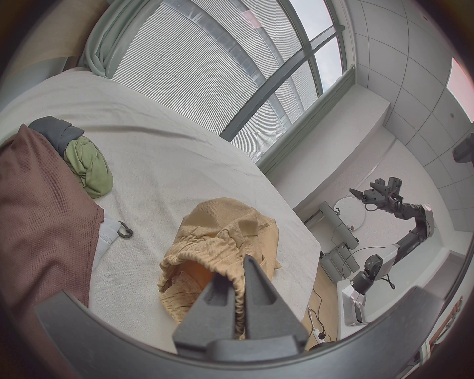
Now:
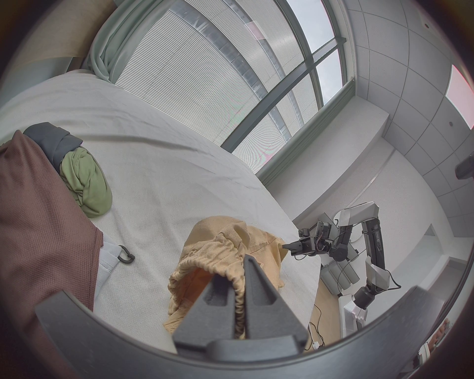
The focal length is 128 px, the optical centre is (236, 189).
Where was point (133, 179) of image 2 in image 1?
[132, 164]
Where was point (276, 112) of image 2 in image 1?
[276, 101]
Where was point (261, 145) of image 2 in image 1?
[261, 133]
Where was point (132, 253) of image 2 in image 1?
[131, 228]
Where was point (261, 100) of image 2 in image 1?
[259, 88]
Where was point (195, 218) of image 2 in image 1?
[192, 200]
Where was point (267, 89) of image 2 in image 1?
[266, 77]
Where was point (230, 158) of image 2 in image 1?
[229, 146]
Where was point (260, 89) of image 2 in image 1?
[259, 78]
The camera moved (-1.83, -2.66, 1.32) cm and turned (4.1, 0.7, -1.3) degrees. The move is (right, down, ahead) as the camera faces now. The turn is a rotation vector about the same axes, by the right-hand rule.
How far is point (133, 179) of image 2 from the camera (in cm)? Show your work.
Same point in image 1: (132, 164)
Lens distortion: too large to triangulate
Depth by eye ≈ 25.4 cm
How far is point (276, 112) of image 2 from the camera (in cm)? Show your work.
Same point in image 1: (276, 101)
Lens distortion: too large to triangulate
Depth by eye ≈ 142.0 cm
